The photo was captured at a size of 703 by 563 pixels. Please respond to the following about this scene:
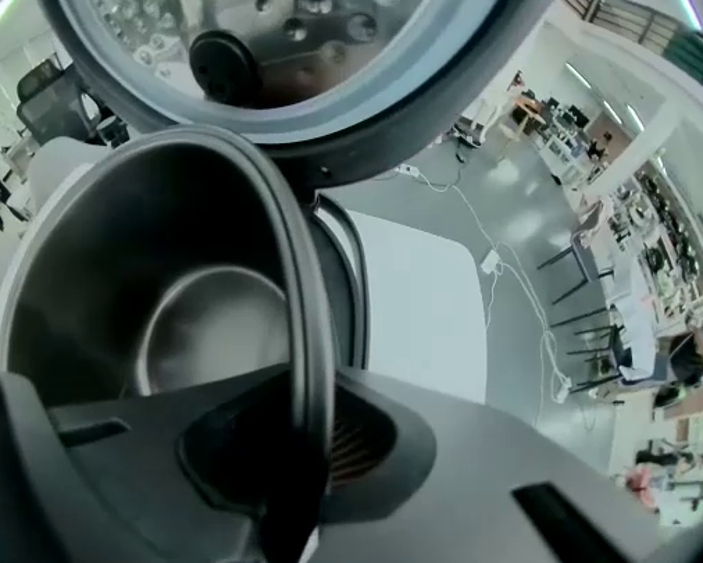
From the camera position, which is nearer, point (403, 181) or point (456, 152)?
point (403, 181)

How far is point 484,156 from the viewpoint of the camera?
219.3 cm

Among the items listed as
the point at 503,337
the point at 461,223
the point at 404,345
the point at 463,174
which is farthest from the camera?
the point at 463,174

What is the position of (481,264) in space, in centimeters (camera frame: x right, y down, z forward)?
(93.8, -10.6, 142.5)

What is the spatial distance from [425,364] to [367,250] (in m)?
0.212

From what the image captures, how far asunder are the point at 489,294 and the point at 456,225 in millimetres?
550

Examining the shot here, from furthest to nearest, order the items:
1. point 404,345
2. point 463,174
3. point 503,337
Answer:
point 463,174 > point 503,337 > point 404,345

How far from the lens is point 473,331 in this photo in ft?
1.200

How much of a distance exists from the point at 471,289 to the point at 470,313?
0.161 ft

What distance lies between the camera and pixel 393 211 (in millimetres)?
1409

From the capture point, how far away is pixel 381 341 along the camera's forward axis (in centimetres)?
31.9

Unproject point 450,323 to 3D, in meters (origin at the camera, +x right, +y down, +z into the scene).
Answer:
(0.176, 0.074, 0.361)

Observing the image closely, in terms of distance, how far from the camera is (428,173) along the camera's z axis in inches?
67.20

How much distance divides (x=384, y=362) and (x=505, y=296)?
151.3 centimetres

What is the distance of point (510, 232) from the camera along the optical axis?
169.7cm

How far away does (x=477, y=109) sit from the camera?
2275mm

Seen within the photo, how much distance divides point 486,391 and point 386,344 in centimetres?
122.1

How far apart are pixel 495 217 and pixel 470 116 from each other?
2001mm

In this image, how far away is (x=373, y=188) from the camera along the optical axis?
4.784 feet

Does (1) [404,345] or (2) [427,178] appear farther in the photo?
(2) [427,178]

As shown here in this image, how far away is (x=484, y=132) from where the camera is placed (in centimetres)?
226.8

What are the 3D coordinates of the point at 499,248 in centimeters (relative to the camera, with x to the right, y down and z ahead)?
(121.5, -24.9, 156.4)
